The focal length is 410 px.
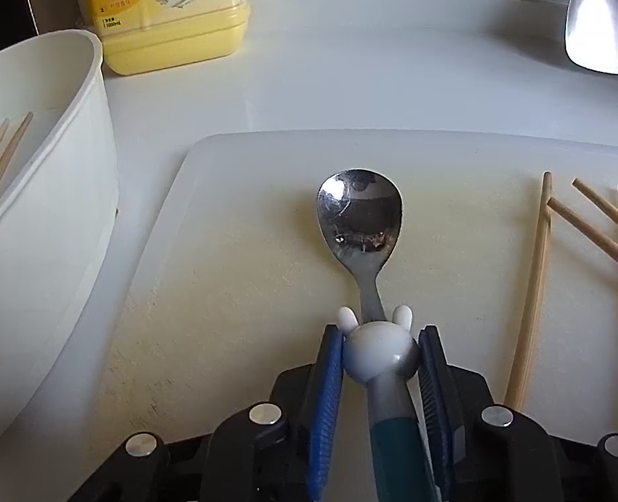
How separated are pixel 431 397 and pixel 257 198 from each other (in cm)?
12.3

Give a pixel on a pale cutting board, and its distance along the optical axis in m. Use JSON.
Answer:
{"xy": [222, 270], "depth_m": 0.159}

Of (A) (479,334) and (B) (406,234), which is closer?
(A) (479,334)

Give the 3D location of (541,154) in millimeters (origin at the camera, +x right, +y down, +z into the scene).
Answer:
(122, -52, 186)

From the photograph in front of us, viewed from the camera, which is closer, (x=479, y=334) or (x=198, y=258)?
(x=479, y=334)

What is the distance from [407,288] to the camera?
0.14m

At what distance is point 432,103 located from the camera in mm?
242

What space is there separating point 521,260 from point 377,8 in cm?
29.5

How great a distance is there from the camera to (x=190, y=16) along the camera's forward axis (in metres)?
0.28

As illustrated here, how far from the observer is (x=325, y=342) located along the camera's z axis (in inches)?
4.45

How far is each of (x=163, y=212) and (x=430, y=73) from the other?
211 millimetres

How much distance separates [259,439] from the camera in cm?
7.3

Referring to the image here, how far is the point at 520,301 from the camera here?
5.30 inches

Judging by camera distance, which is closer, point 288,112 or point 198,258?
point 198,258

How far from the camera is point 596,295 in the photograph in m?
0.13

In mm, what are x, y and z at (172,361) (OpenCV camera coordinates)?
(-49, 39, 136)

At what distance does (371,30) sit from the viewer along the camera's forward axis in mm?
331
